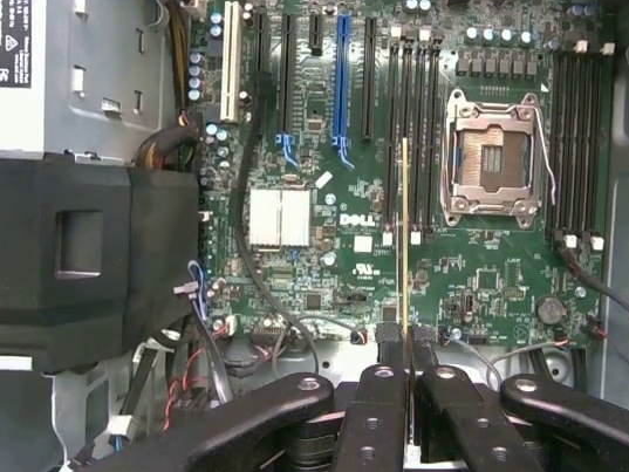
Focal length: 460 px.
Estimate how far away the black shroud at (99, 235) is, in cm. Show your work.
Real size ≈ 9.8 cm
Endpoints: (99, 164), (99, 361)
Apparent size = 361 − 164 = 197 px
Depth = focal length × real size / apparent size = 460 × 9.8 / 197 = 22.9 cm
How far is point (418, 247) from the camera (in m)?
0.35
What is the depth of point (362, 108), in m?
0.35
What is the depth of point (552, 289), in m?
0.36
